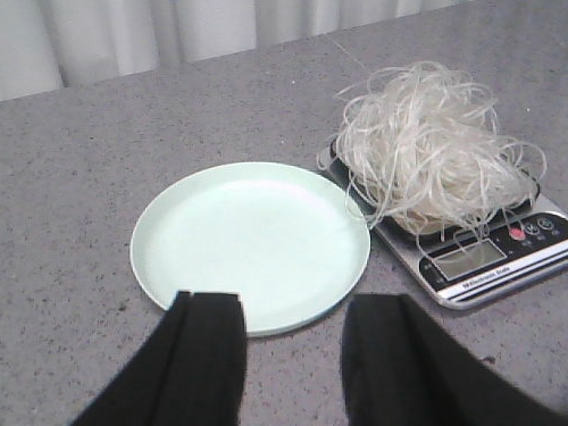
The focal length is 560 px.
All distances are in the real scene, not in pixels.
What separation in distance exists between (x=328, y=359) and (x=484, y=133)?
208 millimetres

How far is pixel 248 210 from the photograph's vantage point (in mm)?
480

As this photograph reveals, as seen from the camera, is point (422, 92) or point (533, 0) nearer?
point (422, 92)

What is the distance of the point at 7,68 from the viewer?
1.990ft

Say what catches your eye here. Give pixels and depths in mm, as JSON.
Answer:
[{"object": "scale", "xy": [507, 260], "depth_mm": 415}, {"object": "plate", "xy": [250, 244], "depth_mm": 450}, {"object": "vermicelli", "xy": [434, 147], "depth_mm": 399}]

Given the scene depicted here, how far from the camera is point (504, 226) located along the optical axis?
442 mm

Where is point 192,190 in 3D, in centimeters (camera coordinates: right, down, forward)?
(-7.9, -2.0, 48.4)

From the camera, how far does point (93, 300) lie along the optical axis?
0.42 metres

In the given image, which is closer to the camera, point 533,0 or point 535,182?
point 535,182

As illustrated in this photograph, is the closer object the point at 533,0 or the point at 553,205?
the point at 553,205

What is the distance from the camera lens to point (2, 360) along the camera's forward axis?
379 mm

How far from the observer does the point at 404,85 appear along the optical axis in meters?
0.43

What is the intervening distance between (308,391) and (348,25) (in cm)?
57.7

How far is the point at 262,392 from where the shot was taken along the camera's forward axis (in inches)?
14.13

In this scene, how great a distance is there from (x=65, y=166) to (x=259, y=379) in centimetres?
29.6

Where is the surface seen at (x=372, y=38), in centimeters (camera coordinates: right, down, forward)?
(11.8, -23.5, 74.3)

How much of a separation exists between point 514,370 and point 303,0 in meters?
0.55

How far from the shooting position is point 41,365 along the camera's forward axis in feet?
1.23
